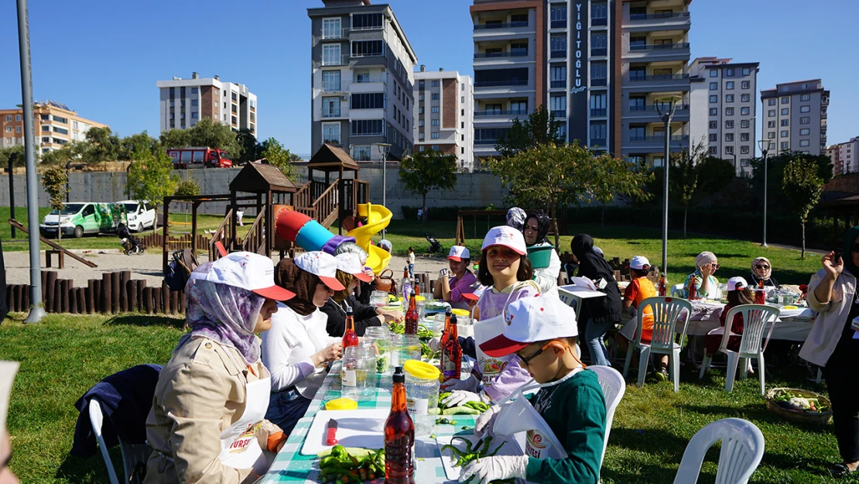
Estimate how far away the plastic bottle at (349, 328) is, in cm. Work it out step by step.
Edge pixels: (347, 307), (351, 346)
Actual size ≈ 28.1 cm
Apparent size = sqrt((351 - 347)^2 + (346 - 307)^2) = 39 px
Focal length ≈ 560 px
Depth = focal length * actual size / apparent size = 560 * 28.1 / 39 = 403.5 cm
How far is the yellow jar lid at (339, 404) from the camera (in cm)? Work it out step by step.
Edge pixels: (325, 404), (357, 403)
Actual size ≈ 17.9 cm
Apparent size = sqrt((357 - 325)^2 + (404 - 403)^2) = 32 px
Depth = focal length * actual size / apparent size = 560 * 17.9 / 32 = 313.2 cm
